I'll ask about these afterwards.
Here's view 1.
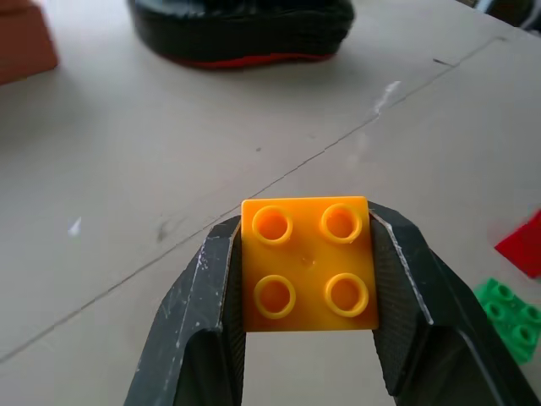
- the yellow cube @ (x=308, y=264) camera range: 8.2cm
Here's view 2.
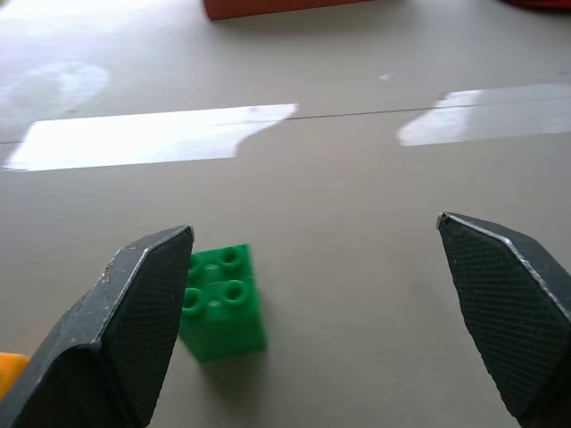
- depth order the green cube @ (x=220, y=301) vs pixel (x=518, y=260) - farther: the green cube @ (x=220, y=301)
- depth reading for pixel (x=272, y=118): 26.4cm
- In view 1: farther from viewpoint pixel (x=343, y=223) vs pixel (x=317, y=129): pixel (x=317, y=129)
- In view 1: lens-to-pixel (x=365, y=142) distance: 30.1cm
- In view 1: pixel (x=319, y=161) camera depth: 27.6cm
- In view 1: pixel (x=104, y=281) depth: 18.4cm
